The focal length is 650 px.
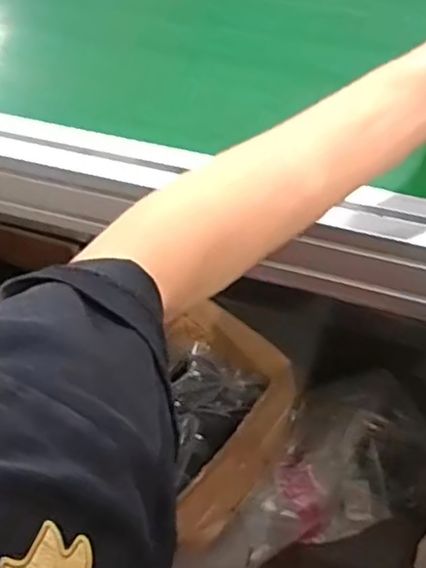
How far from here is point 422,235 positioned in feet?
1.349

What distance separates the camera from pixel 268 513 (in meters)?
1.096

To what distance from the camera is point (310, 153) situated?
0.348 m

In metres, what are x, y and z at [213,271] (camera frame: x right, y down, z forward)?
(0.001, -0.009, 0.360)

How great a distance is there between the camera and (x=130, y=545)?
0.802ft

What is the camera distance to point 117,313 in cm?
29.6

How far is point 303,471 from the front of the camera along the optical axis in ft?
3.511

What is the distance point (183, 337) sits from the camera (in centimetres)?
114.8

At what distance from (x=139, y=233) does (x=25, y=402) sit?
0.493ft

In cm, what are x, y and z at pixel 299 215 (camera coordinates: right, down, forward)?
(5.1, -4.1, 36.8)

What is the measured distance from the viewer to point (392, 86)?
0.344 meters

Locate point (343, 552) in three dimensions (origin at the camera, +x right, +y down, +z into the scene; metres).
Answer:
(0.207, 0.413, 1.049)

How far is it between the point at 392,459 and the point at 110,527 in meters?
0.922

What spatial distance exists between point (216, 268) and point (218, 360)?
30.20 inches

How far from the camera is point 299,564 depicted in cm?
105.5
